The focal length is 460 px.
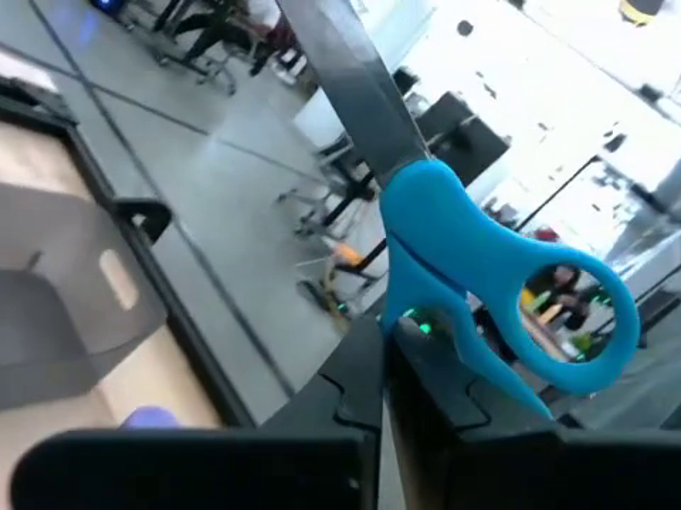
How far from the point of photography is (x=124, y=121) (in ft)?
9.702

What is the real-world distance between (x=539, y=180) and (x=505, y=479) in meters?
4.756

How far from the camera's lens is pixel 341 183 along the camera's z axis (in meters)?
3.825

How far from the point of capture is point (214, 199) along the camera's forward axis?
3.081 metres

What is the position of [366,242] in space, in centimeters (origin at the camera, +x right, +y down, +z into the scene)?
(21.4, -9.9, 378.3)

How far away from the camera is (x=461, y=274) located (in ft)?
0.318

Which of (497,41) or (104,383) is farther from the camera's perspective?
(497,41)

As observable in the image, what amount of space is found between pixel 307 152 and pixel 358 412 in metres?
5.740

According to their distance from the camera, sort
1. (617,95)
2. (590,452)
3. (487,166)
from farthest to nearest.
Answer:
(617,95), (487,166), (590,452)

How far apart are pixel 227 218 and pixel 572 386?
3.023 m

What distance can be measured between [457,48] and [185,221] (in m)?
3.413

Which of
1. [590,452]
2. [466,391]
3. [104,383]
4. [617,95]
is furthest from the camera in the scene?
[617,95]

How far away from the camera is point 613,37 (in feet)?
12.777

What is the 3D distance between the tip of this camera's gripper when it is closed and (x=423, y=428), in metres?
0.039

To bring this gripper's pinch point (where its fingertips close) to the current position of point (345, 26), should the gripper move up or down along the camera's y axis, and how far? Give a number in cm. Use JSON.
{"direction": "up", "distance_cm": 6.6}

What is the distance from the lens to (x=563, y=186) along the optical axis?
4227mm

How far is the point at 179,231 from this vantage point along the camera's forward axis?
2.465 m

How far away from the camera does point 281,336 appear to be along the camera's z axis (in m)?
2.419

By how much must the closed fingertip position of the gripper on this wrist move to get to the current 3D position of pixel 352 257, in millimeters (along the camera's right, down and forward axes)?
(80, -3, 3394)

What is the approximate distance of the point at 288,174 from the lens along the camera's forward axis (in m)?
4.754

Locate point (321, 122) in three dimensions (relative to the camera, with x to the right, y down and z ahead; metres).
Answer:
(-0.250, -1.727, 6.018)

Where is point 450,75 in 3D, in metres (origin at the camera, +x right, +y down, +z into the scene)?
(1.107, -1.807, 4.642)

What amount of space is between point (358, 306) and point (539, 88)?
276.2 cm

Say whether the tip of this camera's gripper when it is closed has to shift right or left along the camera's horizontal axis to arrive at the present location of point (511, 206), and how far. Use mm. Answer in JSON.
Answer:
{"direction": "right", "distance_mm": 1628}

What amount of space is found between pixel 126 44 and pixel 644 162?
4.727 meters

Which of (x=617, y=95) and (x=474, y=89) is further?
(x=474, y=89)

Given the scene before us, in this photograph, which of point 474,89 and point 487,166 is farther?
point 474,89
